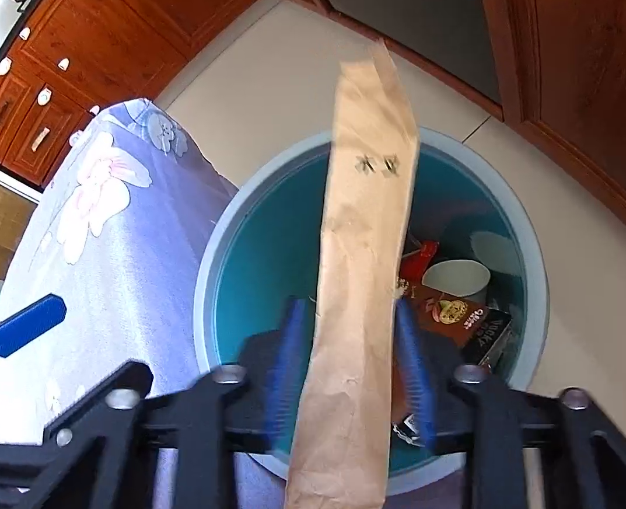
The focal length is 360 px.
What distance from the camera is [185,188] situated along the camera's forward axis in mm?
419

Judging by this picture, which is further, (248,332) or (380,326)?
(248,332)

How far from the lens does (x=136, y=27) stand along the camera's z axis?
3.249ft

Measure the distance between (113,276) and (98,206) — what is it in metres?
0.10

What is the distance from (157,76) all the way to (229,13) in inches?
14.63

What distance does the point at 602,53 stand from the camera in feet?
0.70

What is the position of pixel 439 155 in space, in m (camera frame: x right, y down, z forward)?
(0.075, -0.058, 0.198)

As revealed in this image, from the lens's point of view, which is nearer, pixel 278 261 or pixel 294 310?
pixel 294 310

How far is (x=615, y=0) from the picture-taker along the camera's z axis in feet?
0.49

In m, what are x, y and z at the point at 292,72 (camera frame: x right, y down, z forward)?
(-0.071, -0.541, 0.975)

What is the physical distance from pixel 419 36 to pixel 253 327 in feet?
1.90

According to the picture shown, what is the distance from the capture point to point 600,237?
1.512ft

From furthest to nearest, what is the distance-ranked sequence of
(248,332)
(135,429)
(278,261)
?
(278,261)
(248,332)
(135,429)

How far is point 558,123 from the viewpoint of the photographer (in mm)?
384

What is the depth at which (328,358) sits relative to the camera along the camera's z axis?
11.7cm

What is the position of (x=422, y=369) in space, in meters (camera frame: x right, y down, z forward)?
(0.026, 0.029, 0.083)

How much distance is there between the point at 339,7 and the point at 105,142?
0.73m

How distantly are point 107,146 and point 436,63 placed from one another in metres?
0.58

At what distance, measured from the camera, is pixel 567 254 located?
1.608 ft

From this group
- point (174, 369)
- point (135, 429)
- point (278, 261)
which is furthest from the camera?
point (278, 261)

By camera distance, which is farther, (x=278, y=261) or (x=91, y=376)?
(x=278, y=261)

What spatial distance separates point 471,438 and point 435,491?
0.998 ft

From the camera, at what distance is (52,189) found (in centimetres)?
42.4
